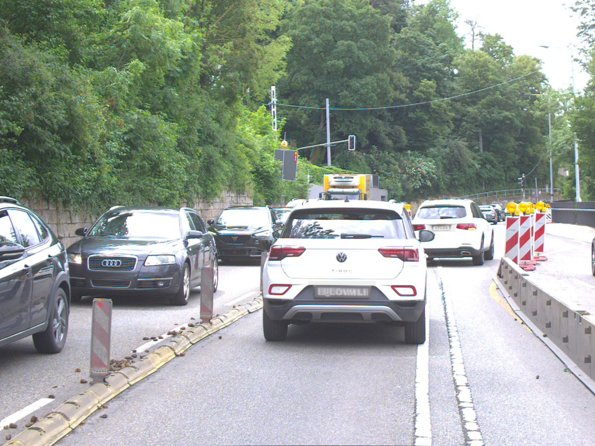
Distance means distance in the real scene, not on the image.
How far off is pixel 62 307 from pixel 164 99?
23302 millimetres

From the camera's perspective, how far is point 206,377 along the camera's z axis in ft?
37.2

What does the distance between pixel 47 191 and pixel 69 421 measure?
17.6 metres

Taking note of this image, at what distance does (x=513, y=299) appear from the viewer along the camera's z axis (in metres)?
20.4

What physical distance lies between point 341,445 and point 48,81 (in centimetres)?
1690

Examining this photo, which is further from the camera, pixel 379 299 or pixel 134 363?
pixel 379 299

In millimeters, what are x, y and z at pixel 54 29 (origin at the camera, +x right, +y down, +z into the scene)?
(-5796, -4598, 30491)

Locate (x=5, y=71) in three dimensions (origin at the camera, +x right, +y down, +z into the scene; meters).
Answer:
(-5.35, -2.77, 23.40)

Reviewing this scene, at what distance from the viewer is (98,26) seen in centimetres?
3155

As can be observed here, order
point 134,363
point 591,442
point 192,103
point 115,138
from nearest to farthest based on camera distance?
1. point 591,442
2. point 134,363
3. point 115,138
4. point 192,103

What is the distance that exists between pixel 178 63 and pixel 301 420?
25328 millimetres

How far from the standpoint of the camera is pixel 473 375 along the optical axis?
11.5 m

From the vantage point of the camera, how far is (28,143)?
2308cm

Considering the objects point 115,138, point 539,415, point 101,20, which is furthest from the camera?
point 101,20

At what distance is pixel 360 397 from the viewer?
405 inches

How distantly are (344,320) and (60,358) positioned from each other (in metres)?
2.84

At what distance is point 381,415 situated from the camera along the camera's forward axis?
9371mm

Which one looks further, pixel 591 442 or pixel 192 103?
pixel 192 103

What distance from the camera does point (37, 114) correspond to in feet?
75.3

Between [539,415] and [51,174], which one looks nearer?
[539,415]

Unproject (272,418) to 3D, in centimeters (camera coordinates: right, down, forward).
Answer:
(-18, 140, 919)

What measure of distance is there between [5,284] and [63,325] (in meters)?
1.59

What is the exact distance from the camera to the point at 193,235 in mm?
20492
